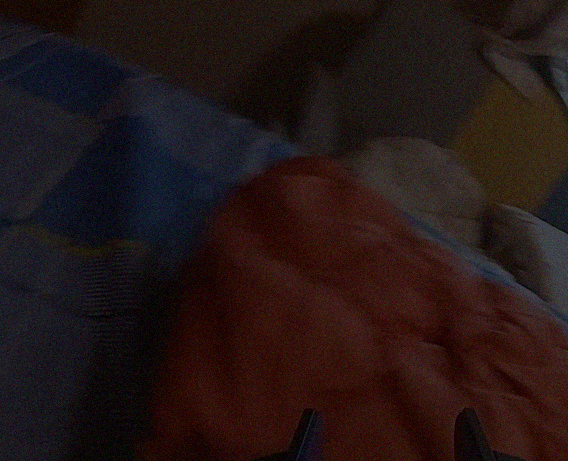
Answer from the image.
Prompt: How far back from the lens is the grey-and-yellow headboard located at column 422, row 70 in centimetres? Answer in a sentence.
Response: I'd say 110.2 centimeters.

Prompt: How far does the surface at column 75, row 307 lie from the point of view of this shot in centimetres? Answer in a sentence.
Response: It's 22.8 centimeters away.

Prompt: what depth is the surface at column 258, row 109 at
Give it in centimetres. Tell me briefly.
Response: Approximately 152.9 centimeters.

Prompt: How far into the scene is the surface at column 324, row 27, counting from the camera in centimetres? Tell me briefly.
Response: Roughly 136.7 centimeters from the viewpoint.

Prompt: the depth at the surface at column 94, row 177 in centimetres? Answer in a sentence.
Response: It's about 32.4 centimeters away.

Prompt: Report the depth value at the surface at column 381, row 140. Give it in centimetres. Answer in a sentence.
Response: The depth is 98.3 centimeters.

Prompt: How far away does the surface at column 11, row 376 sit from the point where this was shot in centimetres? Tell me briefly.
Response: 17.6 centimeters, roughly.

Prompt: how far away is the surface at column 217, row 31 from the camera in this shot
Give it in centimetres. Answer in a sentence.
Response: Its depth is about 140.8 centimeters.

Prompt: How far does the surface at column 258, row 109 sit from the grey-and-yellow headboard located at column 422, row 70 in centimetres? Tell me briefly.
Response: About 62.2 centimeters.

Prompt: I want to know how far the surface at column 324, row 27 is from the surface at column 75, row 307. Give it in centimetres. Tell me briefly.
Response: Just about 136.6 centimeters.

